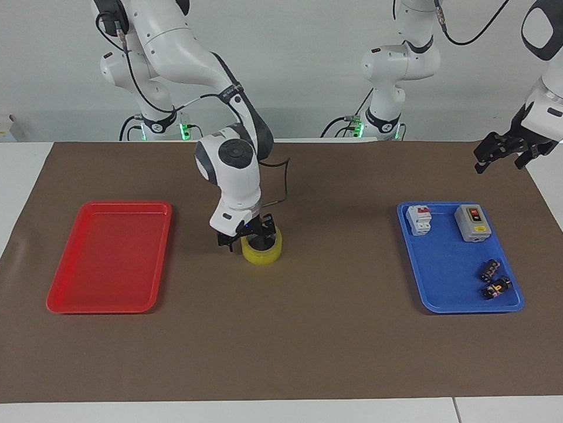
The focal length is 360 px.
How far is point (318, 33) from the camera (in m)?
1.583
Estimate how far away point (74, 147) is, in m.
1.211
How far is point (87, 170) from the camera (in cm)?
115.5
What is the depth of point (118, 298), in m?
0.904
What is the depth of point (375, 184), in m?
1.145
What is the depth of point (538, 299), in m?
0.930
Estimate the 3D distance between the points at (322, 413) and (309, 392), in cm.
4.8
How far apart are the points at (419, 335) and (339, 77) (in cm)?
131.3
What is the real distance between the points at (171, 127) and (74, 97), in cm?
83.7
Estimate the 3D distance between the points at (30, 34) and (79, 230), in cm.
108.3
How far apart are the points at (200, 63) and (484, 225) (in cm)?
84.7
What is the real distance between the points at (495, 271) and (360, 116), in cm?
74.5
